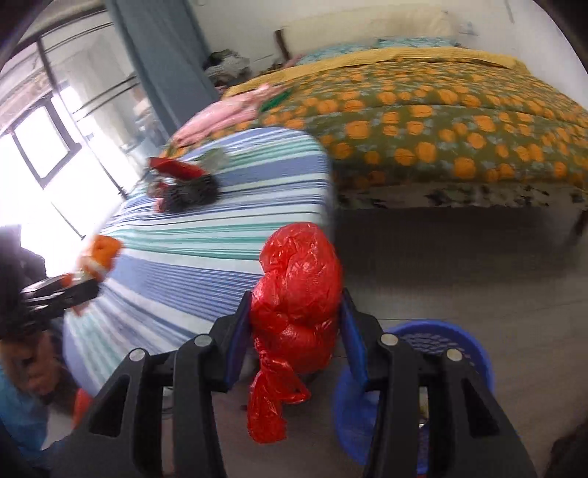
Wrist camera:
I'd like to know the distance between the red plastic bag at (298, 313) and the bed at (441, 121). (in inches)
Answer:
19.2in
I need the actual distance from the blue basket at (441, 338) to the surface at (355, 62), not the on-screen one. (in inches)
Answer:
46.2in
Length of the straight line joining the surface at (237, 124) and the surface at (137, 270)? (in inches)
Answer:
19.2in
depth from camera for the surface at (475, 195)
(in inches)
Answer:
18.1in
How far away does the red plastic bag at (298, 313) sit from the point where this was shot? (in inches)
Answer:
3.9in
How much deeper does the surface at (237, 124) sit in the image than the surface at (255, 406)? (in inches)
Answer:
19.8in
